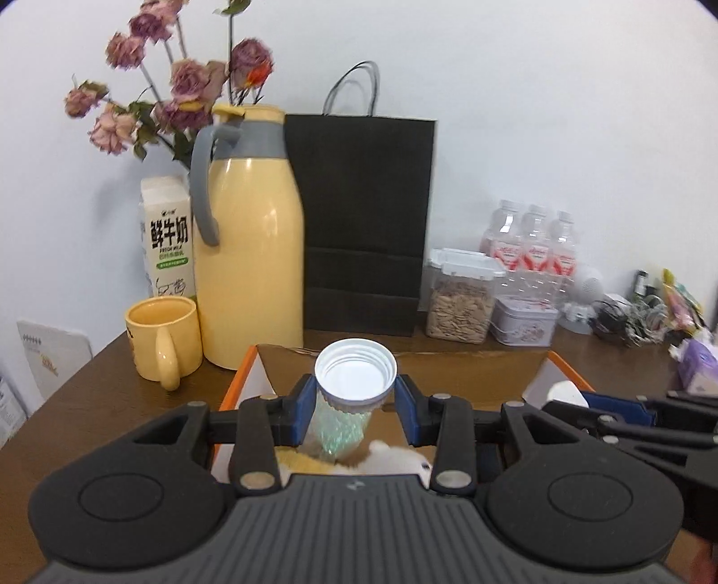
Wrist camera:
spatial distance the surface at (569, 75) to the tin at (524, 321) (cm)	50
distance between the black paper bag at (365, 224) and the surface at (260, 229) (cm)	18
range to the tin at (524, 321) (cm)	49
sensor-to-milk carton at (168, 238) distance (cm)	42
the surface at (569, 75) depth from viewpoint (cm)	45
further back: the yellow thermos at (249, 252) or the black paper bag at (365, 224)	black paper bag
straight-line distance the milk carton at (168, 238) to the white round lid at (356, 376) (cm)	40
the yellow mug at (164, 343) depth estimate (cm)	31
